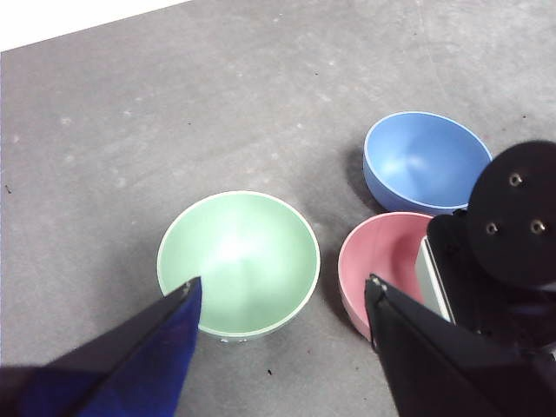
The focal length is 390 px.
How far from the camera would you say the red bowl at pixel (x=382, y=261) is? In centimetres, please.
44.8

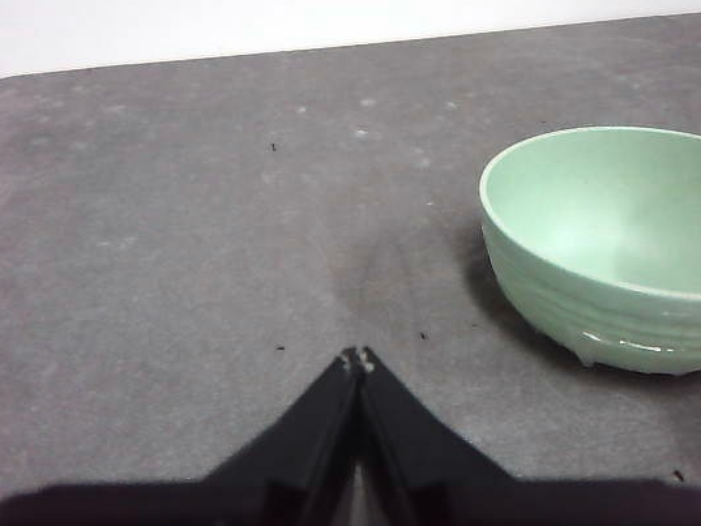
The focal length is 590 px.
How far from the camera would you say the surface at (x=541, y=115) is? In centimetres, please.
52.9

